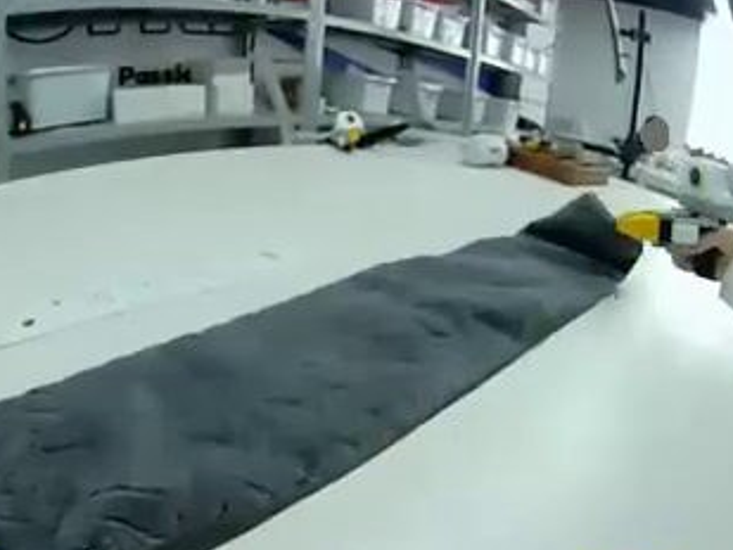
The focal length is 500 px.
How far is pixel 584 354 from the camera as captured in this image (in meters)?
0.37

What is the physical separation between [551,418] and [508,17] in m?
5.00

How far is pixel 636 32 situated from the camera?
171.6 centimetres

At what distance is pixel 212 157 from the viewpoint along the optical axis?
0.95 m

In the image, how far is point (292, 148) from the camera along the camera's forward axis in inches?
44.18

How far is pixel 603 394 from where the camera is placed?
0.32 meters

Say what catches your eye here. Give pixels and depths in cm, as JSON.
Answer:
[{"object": "grey towel", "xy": [226, 411], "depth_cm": 22.3}]

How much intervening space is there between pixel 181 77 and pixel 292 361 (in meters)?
2.73

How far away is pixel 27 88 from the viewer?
163.3 centimetres

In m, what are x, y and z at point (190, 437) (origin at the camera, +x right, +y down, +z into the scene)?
(-0.075, 0.069, 0.199)

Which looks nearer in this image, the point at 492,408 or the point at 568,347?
the point at 492,408

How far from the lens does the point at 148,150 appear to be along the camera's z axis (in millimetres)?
2480

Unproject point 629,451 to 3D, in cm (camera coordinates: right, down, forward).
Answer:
(16.4, 9.8, 26.1)

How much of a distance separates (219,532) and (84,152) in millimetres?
2538

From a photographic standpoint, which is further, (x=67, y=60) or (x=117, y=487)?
(x=67, y=60)

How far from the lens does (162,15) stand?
90.70 inches

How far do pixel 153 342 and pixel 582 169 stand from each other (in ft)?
4.17

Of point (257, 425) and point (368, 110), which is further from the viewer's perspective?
point (368, 110)
